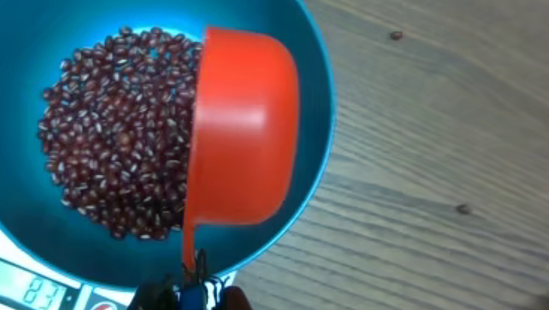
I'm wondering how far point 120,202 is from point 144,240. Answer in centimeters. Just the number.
2.3
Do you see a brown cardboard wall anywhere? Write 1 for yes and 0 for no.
0
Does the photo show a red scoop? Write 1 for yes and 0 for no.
1
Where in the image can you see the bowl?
2,60
